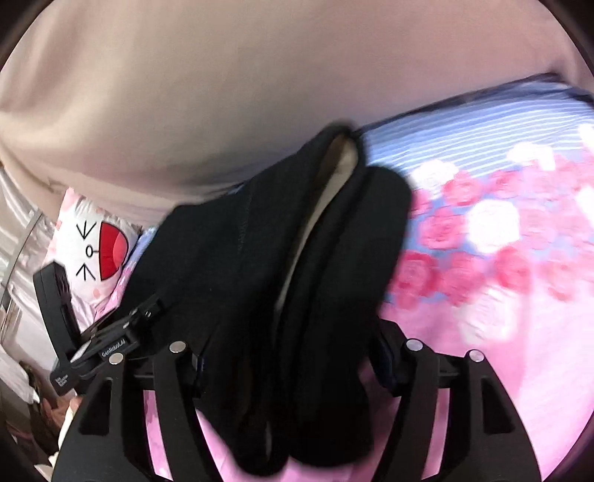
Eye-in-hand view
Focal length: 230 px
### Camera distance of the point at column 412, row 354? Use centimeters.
Depth: 7 centimeters.

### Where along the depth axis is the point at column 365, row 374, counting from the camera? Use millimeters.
94 millimeters.

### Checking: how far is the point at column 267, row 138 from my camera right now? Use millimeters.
I'd say 184 millimeters.

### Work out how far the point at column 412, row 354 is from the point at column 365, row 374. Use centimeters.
About 4 centimeters, straight-line.

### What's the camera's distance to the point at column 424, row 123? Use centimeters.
16 centimeters.

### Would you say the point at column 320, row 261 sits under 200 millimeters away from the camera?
Yes

